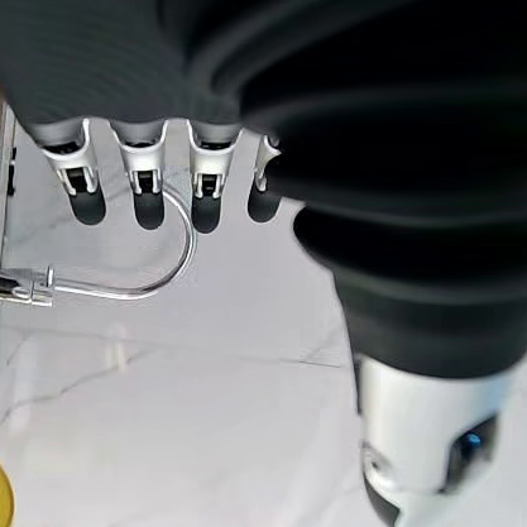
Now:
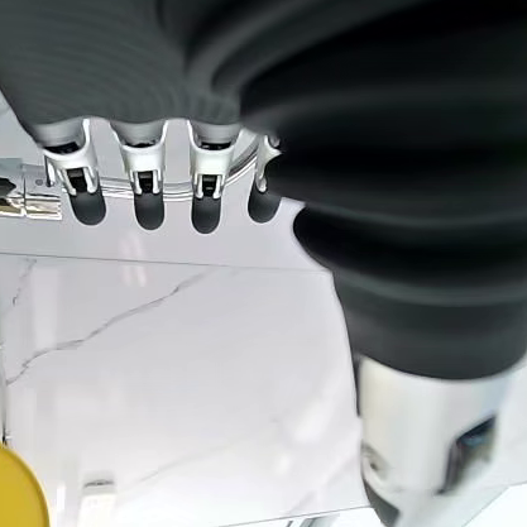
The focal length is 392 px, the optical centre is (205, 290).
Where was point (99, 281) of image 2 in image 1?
[72, 351]
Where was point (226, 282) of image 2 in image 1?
[167, 358]
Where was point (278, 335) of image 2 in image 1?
[209, 404]
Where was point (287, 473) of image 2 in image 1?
out of view
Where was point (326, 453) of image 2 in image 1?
[260, 524]
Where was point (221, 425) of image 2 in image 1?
[163, 485]
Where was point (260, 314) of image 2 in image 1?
[194, 385]
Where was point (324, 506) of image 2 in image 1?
out of view
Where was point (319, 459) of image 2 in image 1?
out of view
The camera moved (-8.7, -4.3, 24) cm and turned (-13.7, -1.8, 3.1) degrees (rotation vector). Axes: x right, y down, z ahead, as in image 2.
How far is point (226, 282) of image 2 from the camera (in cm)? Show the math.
Match in image 1: (167, 358)
Lens distortion: small
With the camera's turn undone = (167, 358) rotated by (13.7, 1.8, -3.1) degrees = (181, 265)
Shift in x = 181 - 226 = -45 px
Pixels from centre = 181 - 205 = -24 px
Depth = (focal length × move right - pixels from centre × move ahead) / shift = (392 × (-8.7) - (-24) × 24) / (-45) = (-3410.4 - (-576)) / (-45) = -2834.4 / (-45) = 63.0 cm
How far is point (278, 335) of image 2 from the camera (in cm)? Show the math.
Match in image 1: (209, 404)
Lens distortion: small
With the camera's turn undone = (209, 404) rotated by (13.7, 1.8, -3.1) degrees = (224, 307)
Shift in x = 224 - 278 = -54 px
Pixels from centre = 224 - 205 = 19 px
Depth = (focal length × move right - pixels from centre × move ahead) / shift = (392 × (-8.7) - 19 × 24) / (-54) = (-3410.4 - 456) / (-54) = -3866.4 / (-54) = 71.6 cm
